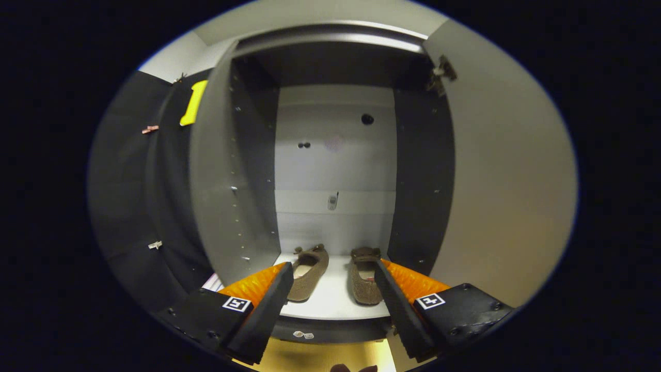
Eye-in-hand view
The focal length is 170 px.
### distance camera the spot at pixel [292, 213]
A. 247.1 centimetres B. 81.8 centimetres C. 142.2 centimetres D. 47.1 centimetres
D

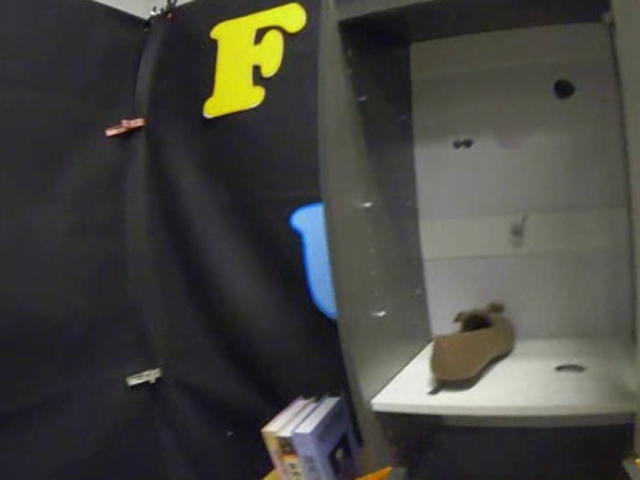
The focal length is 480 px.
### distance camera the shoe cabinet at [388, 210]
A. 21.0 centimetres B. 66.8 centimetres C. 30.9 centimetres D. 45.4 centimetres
B

